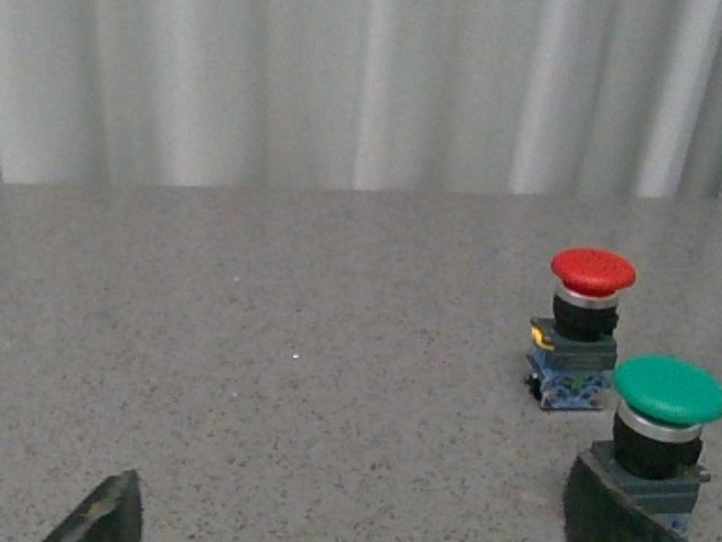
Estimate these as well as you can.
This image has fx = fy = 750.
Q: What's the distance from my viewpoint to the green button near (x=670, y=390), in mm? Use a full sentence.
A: From the lens, the green button near (x=670, y=390) is about 264 millimetres away.
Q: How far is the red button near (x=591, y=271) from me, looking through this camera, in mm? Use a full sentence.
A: From where the picture was taken, the red button near (x=591, y=271) is about 348 millimetres away.
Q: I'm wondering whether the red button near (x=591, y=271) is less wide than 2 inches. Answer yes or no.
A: yes
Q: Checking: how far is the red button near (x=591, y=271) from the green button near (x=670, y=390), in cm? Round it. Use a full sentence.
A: The real-world distance between the red button near (x=591, y=271) and the green button near (x=670, y=390) is approximately 10 centimetres.
